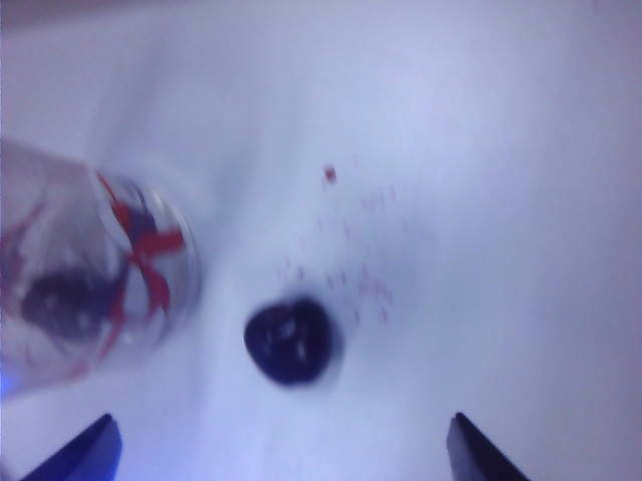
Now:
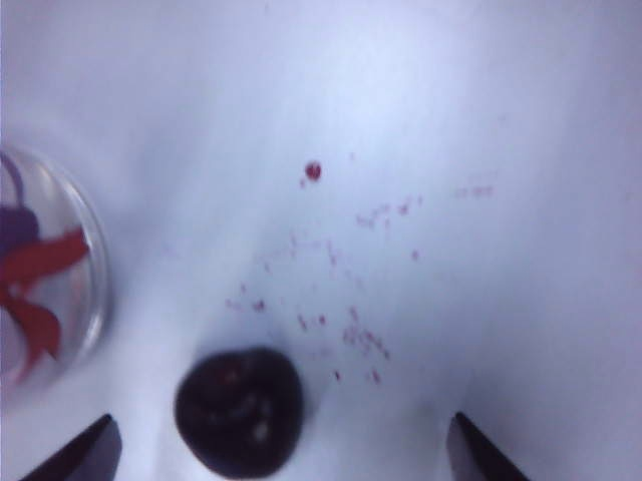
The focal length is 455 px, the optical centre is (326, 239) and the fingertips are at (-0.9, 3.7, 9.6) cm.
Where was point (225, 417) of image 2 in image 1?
[278, 338]
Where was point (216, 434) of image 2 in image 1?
[272, 349]
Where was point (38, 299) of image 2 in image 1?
[156, 269]
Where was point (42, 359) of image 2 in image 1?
[158, 311]
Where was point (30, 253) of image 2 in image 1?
[151, 239]
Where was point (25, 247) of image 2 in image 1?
[148, 235]
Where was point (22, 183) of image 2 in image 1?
[144, 200]
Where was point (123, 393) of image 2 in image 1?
[211, 341]
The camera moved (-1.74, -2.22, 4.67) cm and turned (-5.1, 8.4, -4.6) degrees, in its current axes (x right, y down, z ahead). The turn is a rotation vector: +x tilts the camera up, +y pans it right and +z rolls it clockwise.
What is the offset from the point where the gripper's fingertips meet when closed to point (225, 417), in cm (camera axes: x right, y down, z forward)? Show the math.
In image 1: (278, 338)
Lens distortion: small
With the camera's turn undone = (278, 338) rotated by (5.1, -8.4, 4.6) degrees = (204, 291)
Shift in y = 291 - 417 = -126 px
Pixels from centre = 291 - 239 = 52 px
Depth = (focal length × move down - pixels from centre × move ahead) / shift = (455 × (-2.22) - 52 × 4.67) / (-126) = (-1010.1 - 242.84) / (-126) = -1252.94 / (-126) = 9.9 cm
Right of the camera = (x - centre x) × depth / focal length = (225 - 326) × 9.9 / 455 = -2.2 cm
Down from the camera = (y - centre y) × depth / focal length = (417 - 239) × 9.9 / 455 = 3.9 cm
Offset = (right, down, depth) - fingertips = (-2.2, 3.9, 9.9) - (-0.9, 3.7, 9.6) = (-1.3, 0.2, 0.3) cm
Between the fingers? yes
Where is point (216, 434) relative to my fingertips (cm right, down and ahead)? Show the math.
In image 1: (272, 349)
Lens distortion: small
With the camera's turn undone = (272, 349) rotated by (5.1, -8.4, 4.6) degrees = (197, 302)
Shift in y = 302 - 434 = -132 px
Pixels from centre = 302 - 239 = 63 px
Depth = (focal length × move down - pixels from centre × move ahead) / shift = (455 × (-2.22) - 63 × 4.67) / (-132) = (-1010.1 - 294.21) / (-132) = -1304.31 / (-132) = 9.9 cm
Right of the camera = (x - centre x) × depth / focal length = (216 - 326) × 9.9 / 455 = -2.4 cm
Down from the camera = (y - centre y) × depth / focal length = (434 - 239) × 9.9 / 455 = 4.2 cm
Offset = (right, down, depth) - fingertips = (-2.4, 4.2, 9.9) - (-0.9, 3.7, 9.6) = (-1.5, 0.5, 0.3) cm
Between the fingers? yes
